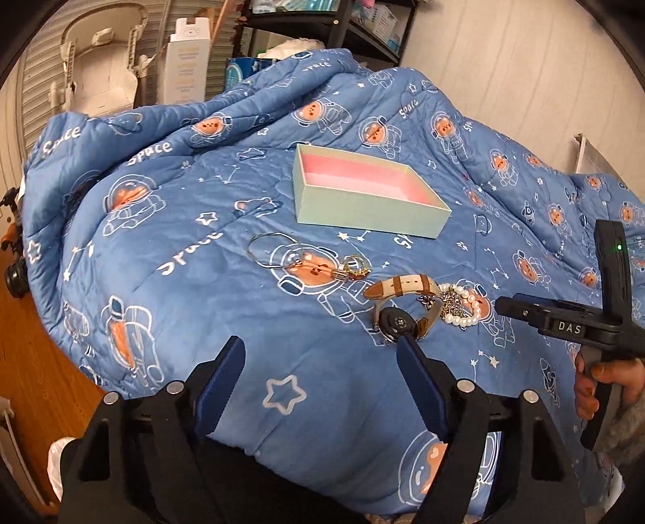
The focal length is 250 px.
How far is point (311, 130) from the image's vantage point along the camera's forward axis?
1.393 feet

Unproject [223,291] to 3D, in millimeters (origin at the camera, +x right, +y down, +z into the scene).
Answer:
(-75, 15, 178)

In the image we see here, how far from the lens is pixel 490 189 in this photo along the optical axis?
0.512m

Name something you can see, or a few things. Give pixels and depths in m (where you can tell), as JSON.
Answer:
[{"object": "white box", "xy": [187, 64]}, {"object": "wooden floor", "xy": [36, 362]}, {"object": "white chair", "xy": [100, 68]}, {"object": "black shelf", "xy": [330, 23]}, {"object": "tan strap", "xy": [415, 285], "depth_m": 0.165}]

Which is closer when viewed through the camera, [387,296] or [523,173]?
[387,296]

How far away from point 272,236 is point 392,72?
516 millimetres

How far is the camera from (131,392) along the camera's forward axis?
18.4 centimetres

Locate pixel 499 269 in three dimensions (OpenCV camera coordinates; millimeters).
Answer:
(285, -3, 323)

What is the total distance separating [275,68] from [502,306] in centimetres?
63.2

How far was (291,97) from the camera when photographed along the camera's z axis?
1.324 ft

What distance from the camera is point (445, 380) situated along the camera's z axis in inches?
2.95

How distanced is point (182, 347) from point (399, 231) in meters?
0.271

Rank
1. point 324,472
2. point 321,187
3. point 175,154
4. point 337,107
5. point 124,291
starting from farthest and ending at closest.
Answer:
point 337,107, point 175,154, point 321,187, point 124,291, point 324,472

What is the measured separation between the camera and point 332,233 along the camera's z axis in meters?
0.274

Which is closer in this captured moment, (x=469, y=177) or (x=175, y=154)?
(x=175, y=154)

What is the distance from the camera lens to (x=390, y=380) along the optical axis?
0.156 m

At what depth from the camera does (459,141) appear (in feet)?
1.571

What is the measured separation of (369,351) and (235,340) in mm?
104
